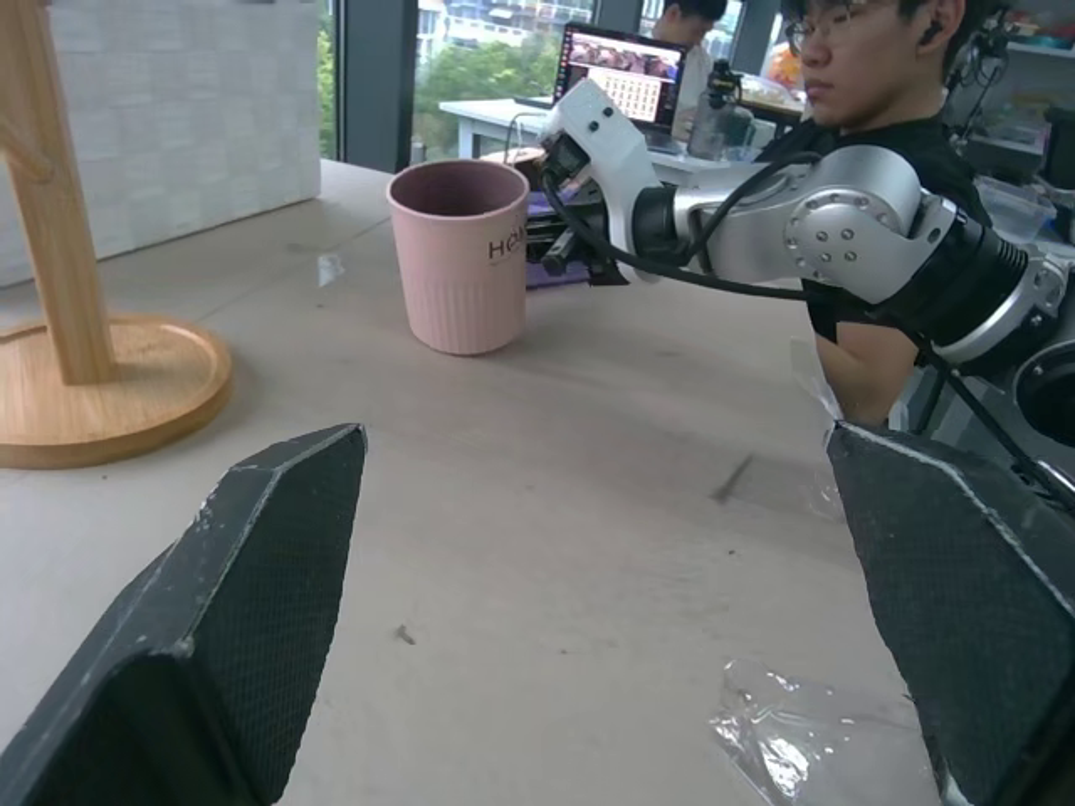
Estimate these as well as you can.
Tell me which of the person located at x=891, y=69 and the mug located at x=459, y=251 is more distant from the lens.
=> The person
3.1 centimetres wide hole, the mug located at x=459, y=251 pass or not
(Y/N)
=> N
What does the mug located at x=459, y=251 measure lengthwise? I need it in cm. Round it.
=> 12 centimetres
